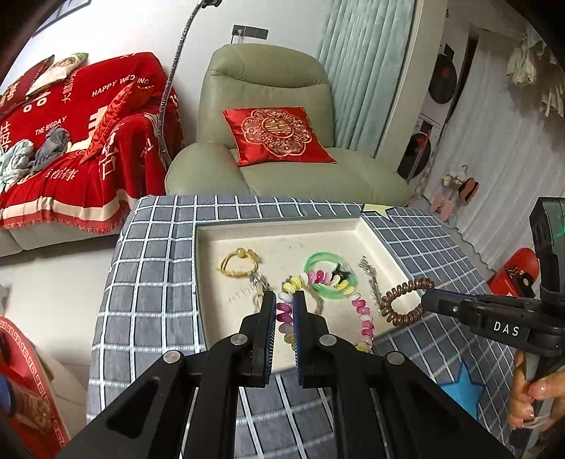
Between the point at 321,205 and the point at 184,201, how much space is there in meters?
0.28

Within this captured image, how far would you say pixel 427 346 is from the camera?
0.24m

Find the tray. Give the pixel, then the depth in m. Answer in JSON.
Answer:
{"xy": [212, 282], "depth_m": 0.259}

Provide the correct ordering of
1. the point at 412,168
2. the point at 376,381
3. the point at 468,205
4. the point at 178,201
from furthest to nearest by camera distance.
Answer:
1. the point at 468,205
2. the point at 412,168
3. the point at 178,201
4. the point at 376,381

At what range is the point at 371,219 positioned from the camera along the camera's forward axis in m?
0.45

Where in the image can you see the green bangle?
(314,260)

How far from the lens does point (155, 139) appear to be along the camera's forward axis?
60.3cm

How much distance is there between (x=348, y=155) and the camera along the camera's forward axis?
0.99 m

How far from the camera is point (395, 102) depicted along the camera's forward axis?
3.056ft

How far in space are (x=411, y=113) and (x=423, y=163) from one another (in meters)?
0.91

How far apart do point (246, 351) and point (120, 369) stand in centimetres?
19.7

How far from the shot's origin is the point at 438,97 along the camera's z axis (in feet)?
4.07

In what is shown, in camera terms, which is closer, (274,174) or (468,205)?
(274,174)

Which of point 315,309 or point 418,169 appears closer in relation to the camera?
point 315,309

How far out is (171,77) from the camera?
0.47 m

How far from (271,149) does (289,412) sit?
817mm

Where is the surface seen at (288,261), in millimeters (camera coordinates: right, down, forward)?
(5, 29, 312)

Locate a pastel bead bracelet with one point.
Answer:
[364, 314]

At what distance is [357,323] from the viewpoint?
10.01 inches

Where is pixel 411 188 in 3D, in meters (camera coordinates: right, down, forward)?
(1.326, -0.553, 1.957)
